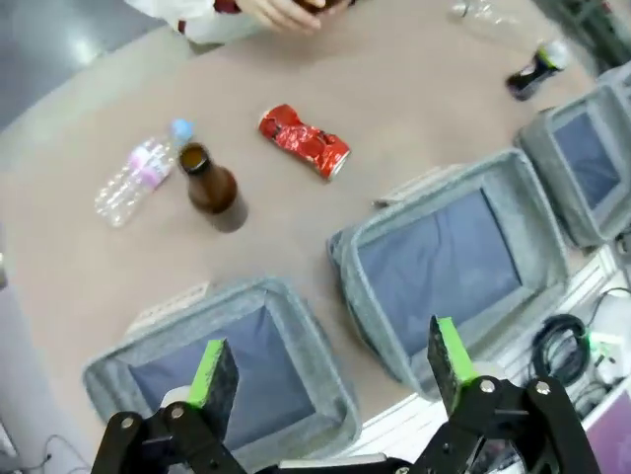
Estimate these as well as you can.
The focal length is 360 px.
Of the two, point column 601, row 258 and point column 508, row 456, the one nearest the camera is point column 508, row 456.
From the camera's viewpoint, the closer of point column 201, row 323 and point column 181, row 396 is point column 181, row 396.
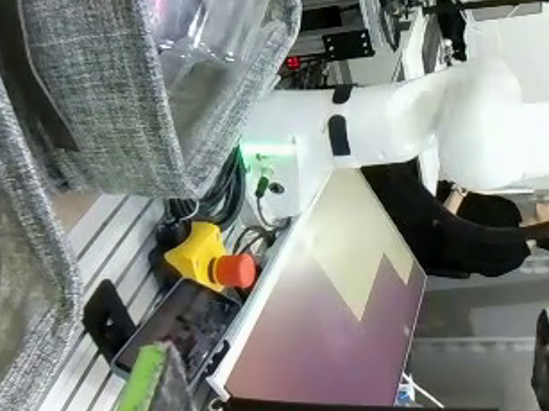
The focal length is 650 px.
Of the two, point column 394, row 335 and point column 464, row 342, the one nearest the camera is point column 394, row 335.
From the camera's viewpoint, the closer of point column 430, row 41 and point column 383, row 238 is point column 383, row 238.
